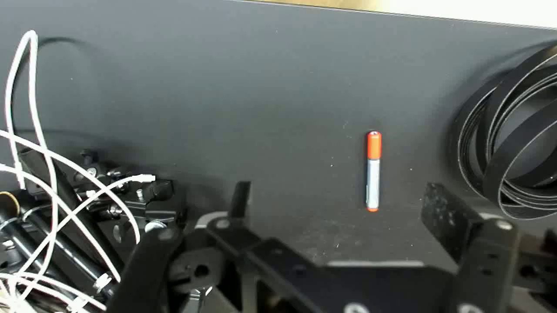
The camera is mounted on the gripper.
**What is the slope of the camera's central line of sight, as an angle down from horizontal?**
64 deg.

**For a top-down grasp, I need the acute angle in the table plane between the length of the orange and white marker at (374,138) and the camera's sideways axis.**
84 deg.

